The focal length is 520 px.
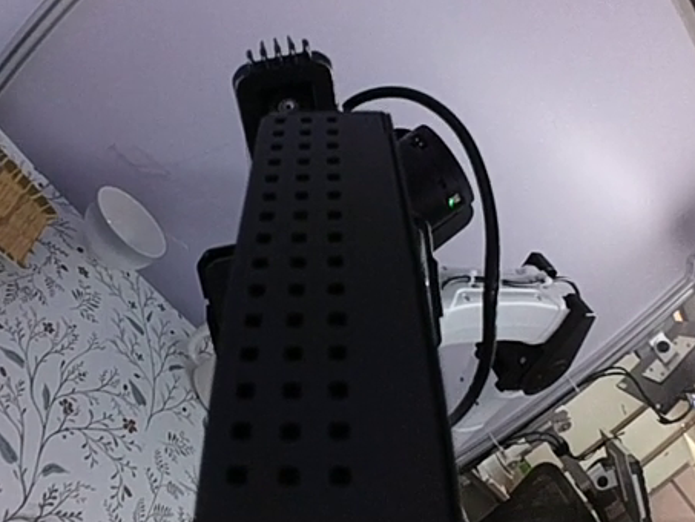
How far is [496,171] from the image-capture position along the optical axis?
2.514 feet

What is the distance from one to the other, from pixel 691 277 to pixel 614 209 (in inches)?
9.47

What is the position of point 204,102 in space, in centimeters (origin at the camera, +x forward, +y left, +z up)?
(68.6, 19.7, 22.1)

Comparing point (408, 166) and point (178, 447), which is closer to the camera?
point (408, 166)

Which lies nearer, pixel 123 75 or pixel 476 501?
pixel 123 75

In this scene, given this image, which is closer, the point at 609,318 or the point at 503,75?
the point at 503,75

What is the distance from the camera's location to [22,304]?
445mm

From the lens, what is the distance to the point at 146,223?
665mm

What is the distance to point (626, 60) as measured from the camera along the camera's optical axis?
721 mm

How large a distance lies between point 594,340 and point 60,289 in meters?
0.864

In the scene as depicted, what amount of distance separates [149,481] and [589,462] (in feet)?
2.810

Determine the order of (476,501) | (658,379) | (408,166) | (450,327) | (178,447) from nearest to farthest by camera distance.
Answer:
(408,166)
(450,327)
(178,447)
(658,379)
(476,501)

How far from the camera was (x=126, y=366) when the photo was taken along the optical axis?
20.93 inches

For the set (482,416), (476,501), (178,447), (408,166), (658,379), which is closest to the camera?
(408,166)

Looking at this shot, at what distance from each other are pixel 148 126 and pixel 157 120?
16mm

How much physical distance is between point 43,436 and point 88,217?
0.313m

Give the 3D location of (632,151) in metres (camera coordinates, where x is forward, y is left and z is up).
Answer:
(0.775, -0.478, 0.183)

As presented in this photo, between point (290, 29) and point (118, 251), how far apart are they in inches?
14.60

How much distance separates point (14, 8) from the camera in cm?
51.8

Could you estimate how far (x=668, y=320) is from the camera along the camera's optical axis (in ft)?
2.884

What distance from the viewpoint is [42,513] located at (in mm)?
313

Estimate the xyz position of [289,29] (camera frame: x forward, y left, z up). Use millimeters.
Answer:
(664, 78, 315)

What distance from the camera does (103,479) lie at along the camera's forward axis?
0.392 meters
